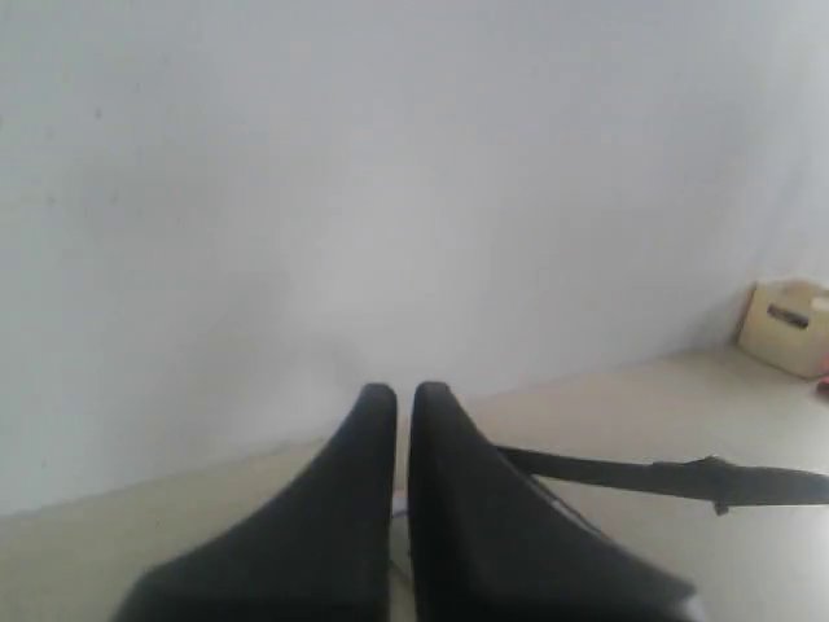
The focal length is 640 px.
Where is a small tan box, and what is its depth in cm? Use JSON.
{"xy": [788, 327], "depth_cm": 98.4}
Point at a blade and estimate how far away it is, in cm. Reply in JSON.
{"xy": [621, 469], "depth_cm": 58.7}
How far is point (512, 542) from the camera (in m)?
0.065
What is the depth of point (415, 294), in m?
0.669
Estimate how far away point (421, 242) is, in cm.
64.5
